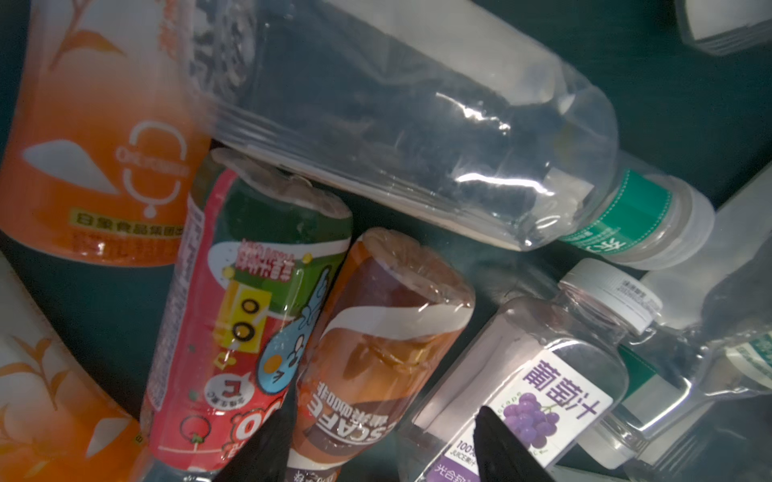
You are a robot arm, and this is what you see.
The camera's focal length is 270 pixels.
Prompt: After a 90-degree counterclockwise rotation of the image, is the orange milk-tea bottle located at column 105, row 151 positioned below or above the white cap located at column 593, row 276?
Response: below

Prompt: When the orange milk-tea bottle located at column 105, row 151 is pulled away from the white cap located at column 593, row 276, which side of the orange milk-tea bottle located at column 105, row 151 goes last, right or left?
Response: right

